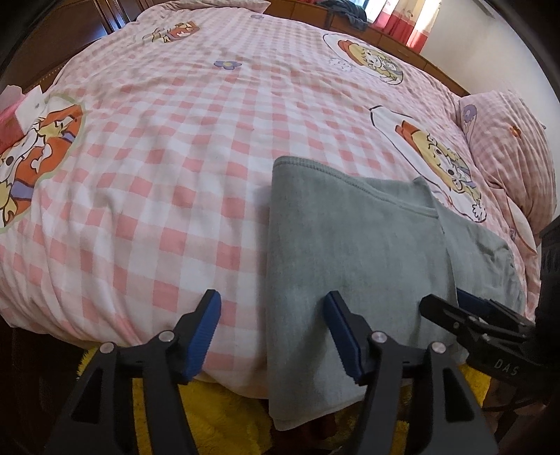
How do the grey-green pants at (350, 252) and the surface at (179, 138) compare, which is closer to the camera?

The grey-green pants at (350, 252)

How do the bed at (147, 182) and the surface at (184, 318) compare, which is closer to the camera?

The surface at (184, 318)

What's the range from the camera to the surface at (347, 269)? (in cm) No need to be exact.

13 centimeters

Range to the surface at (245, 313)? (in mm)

121 millimeters

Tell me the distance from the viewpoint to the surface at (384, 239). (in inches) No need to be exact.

6 inches

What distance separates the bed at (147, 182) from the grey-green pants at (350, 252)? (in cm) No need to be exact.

15 centimeters

